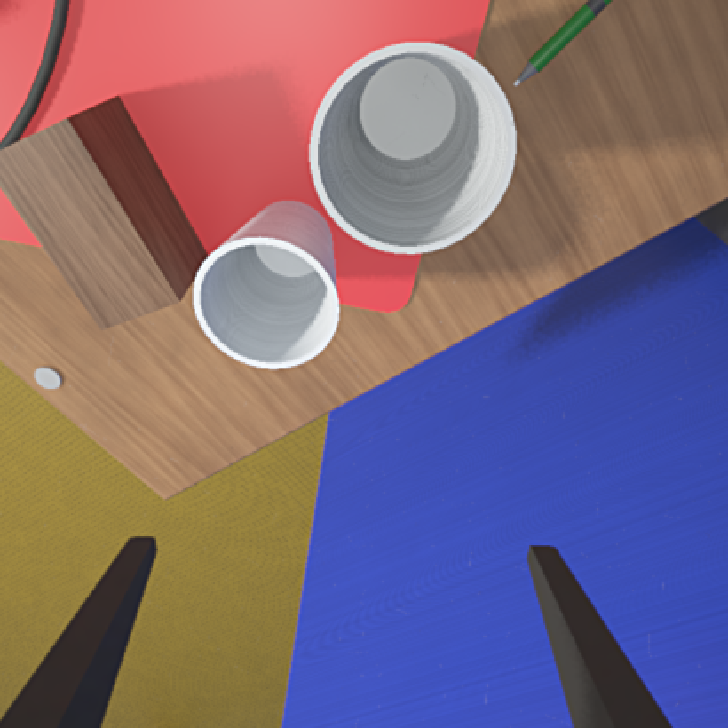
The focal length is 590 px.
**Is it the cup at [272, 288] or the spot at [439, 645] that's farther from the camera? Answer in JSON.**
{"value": "spot at [439, 645]"}

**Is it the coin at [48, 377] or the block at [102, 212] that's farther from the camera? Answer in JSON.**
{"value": "coin"}

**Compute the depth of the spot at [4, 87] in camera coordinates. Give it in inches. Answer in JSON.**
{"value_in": 12.0}

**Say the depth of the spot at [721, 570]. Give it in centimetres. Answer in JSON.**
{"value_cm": 37.4}

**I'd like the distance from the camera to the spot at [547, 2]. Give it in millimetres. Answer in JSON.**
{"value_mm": 278}

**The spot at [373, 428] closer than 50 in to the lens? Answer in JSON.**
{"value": true}

